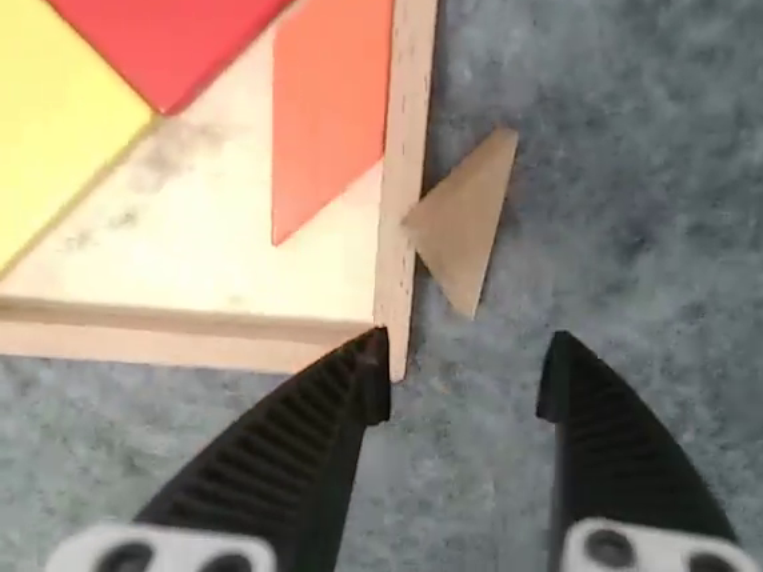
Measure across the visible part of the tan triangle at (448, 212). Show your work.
Real size ≈ 2.1 cm
Edge pixels: (416, 204), (497, 225)
Size in the image = sqrt((497 - 416)^2 + (225 - 204)^2) = 84 px
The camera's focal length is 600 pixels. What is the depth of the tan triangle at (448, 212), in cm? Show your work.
Distance = focal length * real size / size in the image = 600 * 2.1 / 84 = 15.0 cm
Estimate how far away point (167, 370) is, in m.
0.16
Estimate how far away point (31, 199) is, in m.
0.14
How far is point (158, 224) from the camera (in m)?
0.15
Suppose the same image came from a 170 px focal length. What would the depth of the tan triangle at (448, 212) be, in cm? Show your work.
Distance = focal length * real size / size in the image = 170 * 2.1 / 84 = 4.2 cm
